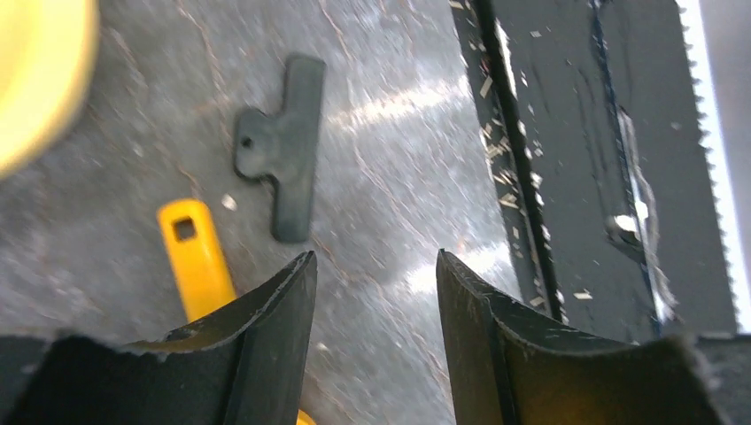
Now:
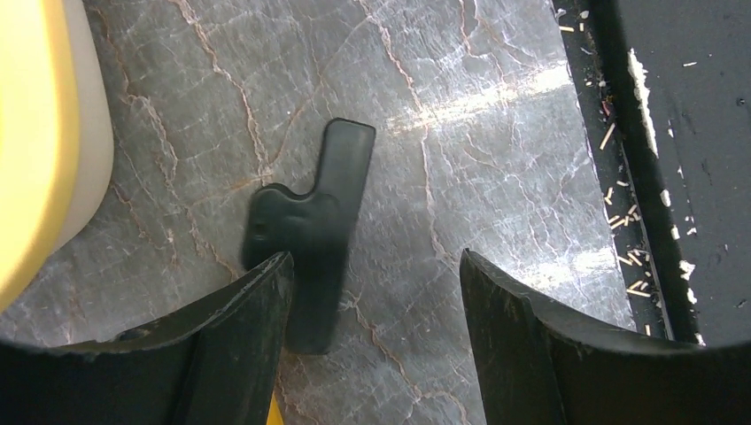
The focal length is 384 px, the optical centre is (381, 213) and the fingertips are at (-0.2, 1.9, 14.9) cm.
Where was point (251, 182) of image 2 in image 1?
[209, 106]
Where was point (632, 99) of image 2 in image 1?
[498, 55]
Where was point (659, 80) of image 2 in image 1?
[517, 45]
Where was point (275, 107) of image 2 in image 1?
[231, 46]
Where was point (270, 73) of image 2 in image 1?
[226, 17]
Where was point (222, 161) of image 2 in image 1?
[185, 88]
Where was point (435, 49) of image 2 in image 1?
[359, 9]
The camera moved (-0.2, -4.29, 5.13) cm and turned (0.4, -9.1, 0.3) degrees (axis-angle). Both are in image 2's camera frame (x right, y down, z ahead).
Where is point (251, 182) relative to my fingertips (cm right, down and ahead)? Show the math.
In image 1: (209, 106)
Lens distortion: small
Without the rotation = (209, 106) rotated by (-0.4, 9.1, -0.3) degrees = (278, 115)
Disparity in y = 115 - 182 = -67 px
Pixels from centre = 115 - 213 = -98 px
Depth = (focal length * move down - pixels from centre * move ahead) / disparity = (384 * (-4.29) - (-98) * 5.13) / (-67) = (-1647.36 - (-502.74)) / (-67) = -1144.62 / (-67) = 17.1 cm
Right of the camera = (x - centre x) * depth / focal length = (251 - 381) * 17.1 / 384 = -5.8 cm
Down from the camera = (y - centre y) * depth / focal length = (182 - 213) * 17.1 / 384 = -1.4 cm
Offset = (right, down, depth) - fingertips = (-5.8, -1.4, 17.1) - (-0.2, 1.9, 14.9) = (-5.6, -3.3, 2.2) cm
Would closing now pinch that exact spot? no
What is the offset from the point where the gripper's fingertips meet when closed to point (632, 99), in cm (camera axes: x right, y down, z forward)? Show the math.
In image 1: (498, 55)
Lens distortion: small
Without the rotation = (498, 55) rotated by (-0.4, 9.1, -0.3) degrees = (567, 47)
Disparity in x = 567 - 632 = -65 px
Pixels from centre = 567 - 381 = 186 px
Depth = (focal length * move right - pixels from centre * move ahead) / disparity = (384 * (-0.2) - 186 * 5.13) / (-65) = (-76.8 - 954.18) / (-65) = -1030.98 / (-65) = 15.9 cm
Right of the camera: about 10.6 cm
Down from the camera: about -4.7 cm
Offset = (right, down, depth) - fingertips = (10.6, -4.7, 15.9) - (-0.2, 1.9, 14.9) = (10.8, -6.6, 1.0) cm
Would closing now pinch that exact spot? no
